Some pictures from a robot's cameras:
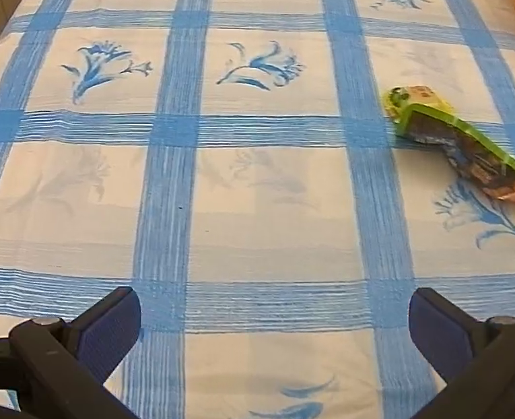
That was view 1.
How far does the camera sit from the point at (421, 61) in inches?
Roughly 13.7 inches.
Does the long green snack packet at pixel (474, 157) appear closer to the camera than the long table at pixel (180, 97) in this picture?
Yes.
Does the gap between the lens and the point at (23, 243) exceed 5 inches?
Yes.
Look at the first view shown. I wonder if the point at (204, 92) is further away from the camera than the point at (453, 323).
Yes.
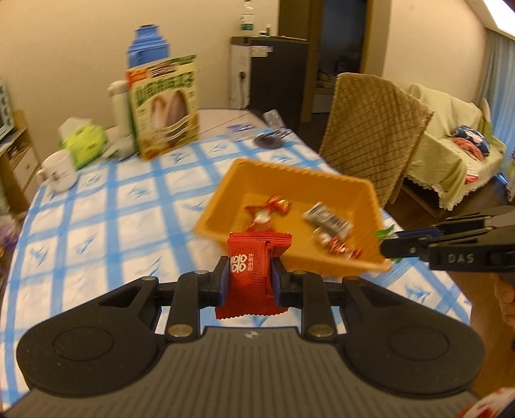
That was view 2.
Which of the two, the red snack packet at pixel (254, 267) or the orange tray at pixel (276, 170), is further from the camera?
The orange tray.
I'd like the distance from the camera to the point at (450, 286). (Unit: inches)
Roughly 12.0 inches.
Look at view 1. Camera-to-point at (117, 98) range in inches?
Roughly 12.3 inches.
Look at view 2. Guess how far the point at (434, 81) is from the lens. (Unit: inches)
Roughly 63.2 inches.
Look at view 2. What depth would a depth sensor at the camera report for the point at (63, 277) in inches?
Roughly 11.7 inches.
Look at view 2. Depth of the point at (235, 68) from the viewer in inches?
Roughly 42.7 inches.
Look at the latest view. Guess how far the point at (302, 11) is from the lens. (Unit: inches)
Roughly 78.0 inches.
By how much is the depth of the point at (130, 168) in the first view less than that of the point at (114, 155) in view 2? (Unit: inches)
11.4 inches.
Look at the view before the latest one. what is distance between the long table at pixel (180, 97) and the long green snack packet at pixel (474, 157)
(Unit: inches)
Roughly 7.3 inches.
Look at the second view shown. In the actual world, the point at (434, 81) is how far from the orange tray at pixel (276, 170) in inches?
Roughly 93.3 inches.
